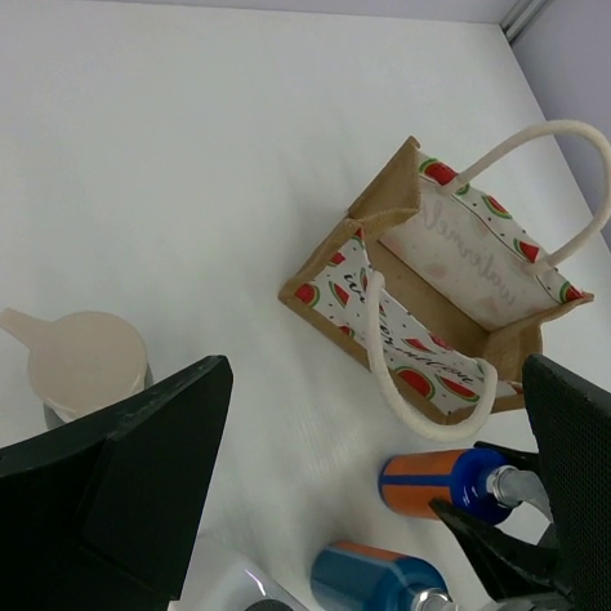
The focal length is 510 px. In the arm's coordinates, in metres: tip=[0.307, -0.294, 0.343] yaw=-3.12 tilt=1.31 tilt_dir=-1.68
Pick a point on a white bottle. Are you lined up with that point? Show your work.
White bottle: at (226, 581)
Spot straight below the gripper: (213, 468)
Gap right in the image: about -0.008 m, ignoring height (the point only appears right of the landing spot because of the viewpoint)
Gap up in the image: about -0.071 m
Image right, in the arm's axes = (cos(yaw), sin(yaw)) = (cos(-3.12), sin(-3.12)) = (-1.000, -0.022)
Image up, in the arm's axes = (-sin(yaw), cos(yaw)) = (0.022, -1.000)
Move = gap right * image right + gap up * image up = -0.008 * (-1.000, -0.022) + (-0.071) * (0.022, -1.000) = (0.006, 0.071) m
New position = tip + move = (0.307, -0.294) + (0.006, 0.071) = (0.313, -0.223) m
Length of the move = sqrt(0.006^2 + 0.071^2) = 0.071 m
Lined up (within 0.02 m)? 0.071 >= 0.02, so no
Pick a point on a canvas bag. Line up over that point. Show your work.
Canvas bag: at (455, 279)
Spot straight below the gripper: (213, 468)
Gap right in the image: about 0.219 m
Gap up in the image: about 0.196 m
Image right, in the arm's axes = (cos(yaw), sin(yaw)) = (cos(-3.12), sin(-3.12)) = (-1.000, -0.022)
Image up, in the arm's axes = (-sin(yaw), cos(yaw)) = (0.022, -1.000)
Move = gap right * image right + gap up * image up = 0.219 * (-1.000, -0.022) + 0.196 * (0.022, -1.000) = (-0.215, -0.201) m
New position = tip + move = (0.307, -0.294) + (-0.215, -0.201) = (0.092, -0.495) m
Length of the move = sqrt((-0.215)^2 + (-0.201)^2) = 0.294 m
Already lined up (within 0.02 m)? 0.294 >= 0.02, so no
